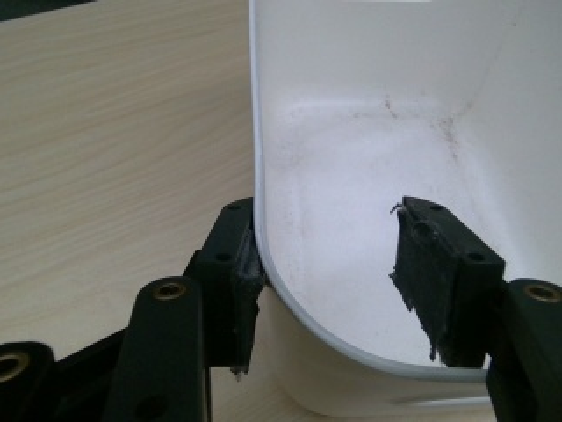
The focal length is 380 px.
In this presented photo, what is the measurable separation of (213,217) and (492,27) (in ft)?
0.805

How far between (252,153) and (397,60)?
5.35 inches

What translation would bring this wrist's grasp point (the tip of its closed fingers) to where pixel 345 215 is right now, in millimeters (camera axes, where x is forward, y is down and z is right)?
(145, -5, 29)

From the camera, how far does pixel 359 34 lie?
28.1 centimetres

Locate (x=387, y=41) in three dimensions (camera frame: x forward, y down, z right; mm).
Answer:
(285, -129, 81)

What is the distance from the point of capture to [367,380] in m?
0.084

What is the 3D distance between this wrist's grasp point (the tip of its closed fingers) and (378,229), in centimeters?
15.0

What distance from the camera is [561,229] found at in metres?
0.231

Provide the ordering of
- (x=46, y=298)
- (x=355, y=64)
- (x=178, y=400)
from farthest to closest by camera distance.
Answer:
1. (x=355, y=64)
2. (x=46, y=298)
3. (x=178, y=400)

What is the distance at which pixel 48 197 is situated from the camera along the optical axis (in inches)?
10.85

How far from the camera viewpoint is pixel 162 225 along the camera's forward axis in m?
0.262

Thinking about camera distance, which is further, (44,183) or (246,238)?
(44,183)

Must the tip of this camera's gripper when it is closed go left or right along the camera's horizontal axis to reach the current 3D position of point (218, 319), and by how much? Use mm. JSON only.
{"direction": "left", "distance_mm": 27}

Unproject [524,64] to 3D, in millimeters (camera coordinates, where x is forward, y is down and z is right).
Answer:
(260, -104, 172)

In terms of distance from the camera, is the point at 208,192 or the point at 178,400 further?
the point at 208,192

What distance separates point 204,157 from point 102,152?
79mm

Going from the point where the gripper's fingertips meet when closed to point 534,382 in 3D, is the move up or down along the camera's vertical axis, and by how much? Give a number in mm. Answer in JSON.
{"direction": "down", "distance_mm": 18}

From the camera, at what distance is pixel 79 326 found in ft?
0.732

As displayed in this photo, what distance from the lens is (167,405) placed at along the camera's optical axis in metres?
0.048

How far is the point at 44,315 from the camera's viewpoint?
8.93 inches

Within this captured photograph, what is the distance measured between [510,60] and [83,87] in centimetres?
35.2

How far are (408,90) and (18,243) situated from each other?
0.306 m

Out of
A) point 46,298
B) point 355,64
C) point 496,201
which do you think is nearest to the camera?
point 46,298

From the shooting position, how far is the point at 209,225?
26.2 cm

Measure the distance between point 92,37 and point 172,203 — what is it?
0.771 ft

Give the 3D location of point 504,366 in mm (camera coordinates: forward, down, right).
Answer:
(67, 28, 41)

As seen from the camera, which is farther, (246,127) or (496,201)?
(246,127)
